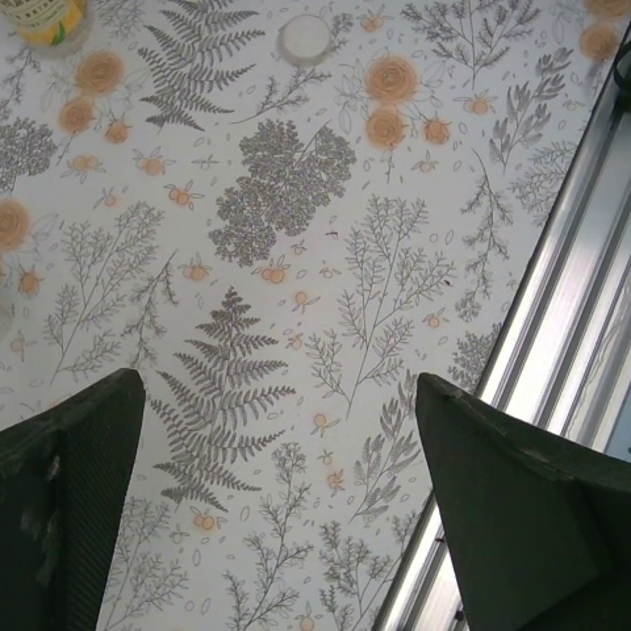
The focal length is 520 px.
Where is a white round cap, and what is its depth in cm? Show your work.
Location: (305, 38)
Edge pixels: (278, 40), (330, 40)
Apparent size = 330 − 278 = 52 px
Physical size ≈ 4.1 cm
Distance from the camera = focal length × physical size ÷ apparent size = 520 × 4.1 ÷ 52 = 41.0 cm
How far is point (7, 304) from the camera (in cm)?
40.0
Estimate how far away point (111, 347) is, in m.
0.386
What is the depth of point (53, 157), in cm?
41.6
